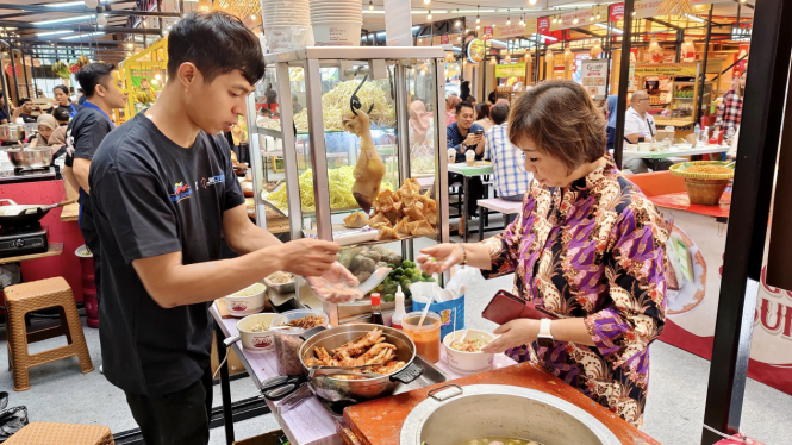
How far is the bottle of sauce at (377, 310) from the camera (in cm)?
203.9
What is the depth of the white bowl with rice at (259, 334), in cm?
199.5
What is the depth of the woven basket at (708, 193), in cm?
384.2
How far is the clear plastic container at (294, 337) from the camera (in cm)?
169.8
